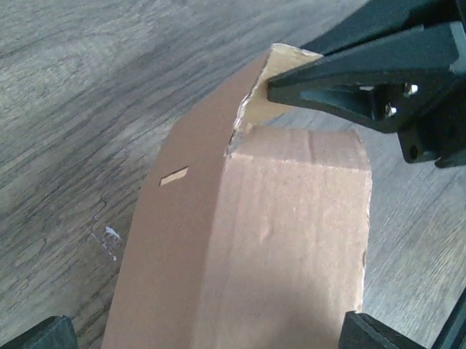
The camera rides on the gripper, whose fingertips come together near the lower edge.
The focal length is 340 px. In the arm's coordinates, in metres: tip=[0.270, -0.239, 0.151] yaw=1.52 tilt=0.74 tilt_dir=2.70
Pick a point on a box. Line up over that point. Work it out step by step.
Box: pixel (240, 279)
Going straight down, the gripper lands at: (198, 331)
Offset right in the picture ≈ 0.013 m
Offset up in the picture ≈ 0.016 m
Picture right, in the arm's axes = (cos(yaw), sin(yaw)) = (cos(1.52), sin(1.52)) = (0.051, 0.999)
Picture up, in the arm's axes = (-sin(yaw), cos(yaw)) = (-0.999, 0.051)
Move = offset right × picture right + offset up × picture up = 0.013 × (0.051, 0.999) + 0.016 × (-0.999, 0.051) = (-0.015, 0.014) m
Goal = tip + move = (0.270, -0.239) + (-0.015, 0.014) = (0.255, -0.225) m
Length of the move = √((-0.015)² + 0.014²) = 0.021 m
Lined up before the move (within 0.02 m)? 0.021 ≥ 0.02, so no
